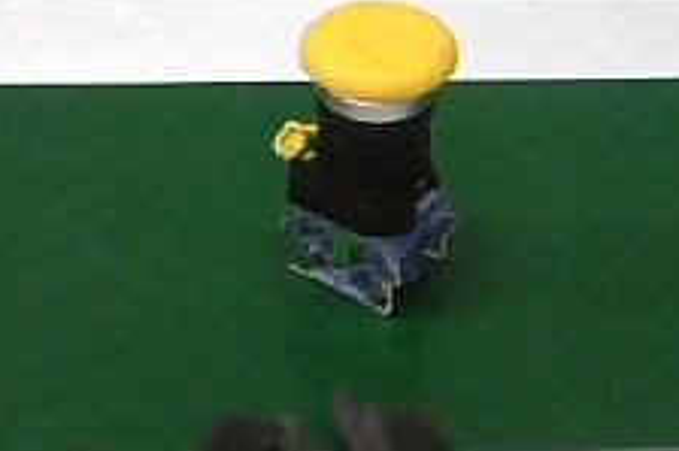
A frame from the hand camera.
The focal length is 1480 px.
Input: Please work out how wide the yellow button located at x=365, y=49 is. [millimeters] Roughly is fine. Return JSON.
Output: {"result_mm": 36}
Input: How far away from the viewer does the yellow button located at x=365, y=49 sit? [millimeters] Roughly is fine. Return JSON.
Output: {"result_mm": 345}
